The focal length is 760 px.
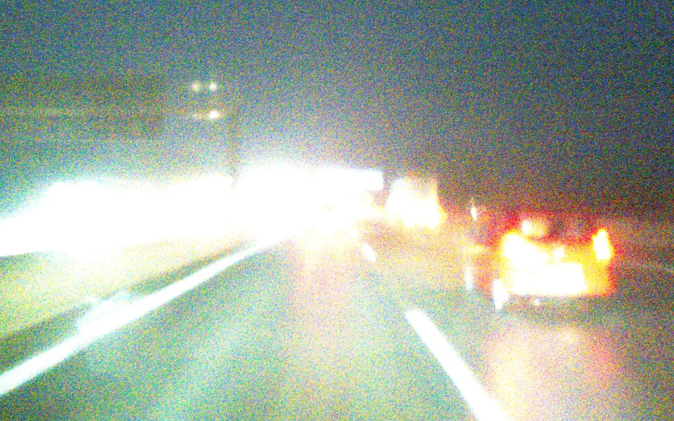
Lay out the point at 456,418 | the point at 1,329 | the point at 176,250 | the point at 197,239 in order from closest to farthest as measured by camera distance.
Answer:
the point at 456,418 → the point at 1,329 → the point at 176,250 → the point at 197,239

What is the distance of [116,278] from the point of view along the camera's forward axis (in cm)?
1336

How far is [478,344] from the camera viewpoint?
343 inches

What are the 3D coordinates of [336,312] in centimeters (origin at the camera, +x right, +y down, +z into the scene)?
(-1, 141, 1115)

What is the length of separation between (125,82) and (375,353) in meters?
35.3

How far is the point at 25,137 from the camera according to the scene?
133 ft

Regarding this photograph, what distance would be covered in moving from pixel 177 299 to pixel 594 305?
22.4 ft

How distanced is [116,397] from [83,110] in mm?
35521

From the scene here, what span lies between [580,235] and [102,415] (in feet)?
20.7

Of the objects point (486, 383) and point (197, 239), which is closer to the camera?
point (486, 383)

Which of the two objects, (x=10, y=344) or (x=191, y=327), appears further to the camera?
(x=191, y=327)

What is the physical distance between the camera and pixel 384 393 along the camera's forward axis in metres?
6.49

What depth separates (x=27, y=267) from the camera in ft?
32.2

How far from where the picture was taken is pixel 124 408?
19.1ft

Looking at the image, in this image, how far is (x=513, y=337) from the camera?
9.17 meters

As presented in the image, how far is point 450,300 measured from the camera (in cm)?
1230

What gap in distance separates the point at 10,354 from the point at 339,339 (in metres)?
3.82

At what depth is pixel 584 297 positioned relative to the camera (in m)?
9.39

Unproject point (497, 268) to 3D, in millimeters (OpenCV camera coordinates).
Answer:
(2346, 812, 11156)

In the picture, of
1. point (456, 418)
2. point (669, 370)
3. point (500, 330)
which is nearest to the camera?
point (456, 418)

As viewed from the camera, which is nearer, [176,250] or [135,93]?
[176,250]

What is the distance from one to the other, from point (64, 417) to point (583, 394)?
161 inches

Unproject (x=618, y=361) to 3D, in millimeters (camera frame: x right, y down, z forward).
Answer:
(2806, 1433, 7590)
